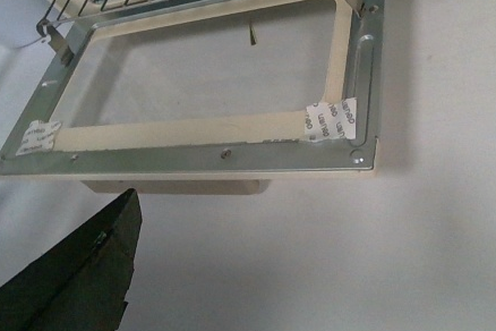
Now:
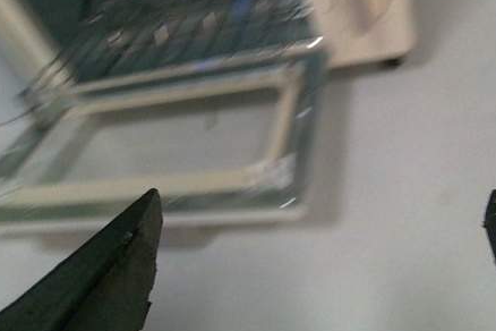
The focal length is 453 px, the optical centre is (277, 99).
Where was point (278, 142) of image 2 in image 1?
[335, 76]
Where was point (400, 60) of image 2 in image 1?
out of view
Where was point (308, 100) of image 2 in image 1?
[366, 21]
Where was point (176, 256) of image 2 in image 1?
[232, 201]
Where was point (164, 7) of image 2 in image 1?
out of view
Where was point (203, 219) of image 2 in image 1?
[259, 173]
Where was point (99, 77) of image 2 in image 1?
out of view
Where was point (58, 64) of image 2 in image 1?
out of view
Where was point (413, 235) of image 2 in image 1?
out of view
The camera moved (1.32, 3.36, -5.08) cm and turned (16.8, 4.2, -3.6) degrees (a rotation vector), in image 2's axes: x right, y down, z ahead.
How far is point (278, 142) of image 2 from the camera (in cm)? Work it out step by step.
Match in image 1: (335, 76)
Lens distortion: small
With the camera's turn undone = (335, 76) rotated by (-16.8, -4.2, 3.6) degrees = (300, 213)
Shift in y = 213 - 142 = 71 px
Pixels from centre = 213 - 99 = 114 px
Depth = (focal length * move down - pixels from centre * move ahead) / shift = (453 * 3.36 - 114 * (-5.08)) / 71 = (1522.08 - (-579.12)) / 71 = 2101.2 / 71 = 29.6 cm
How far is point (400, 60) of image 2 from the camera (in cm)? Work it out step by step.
Match in image 1: out of view, so can't triangulate
Depth by eye ~ 38.3 cm
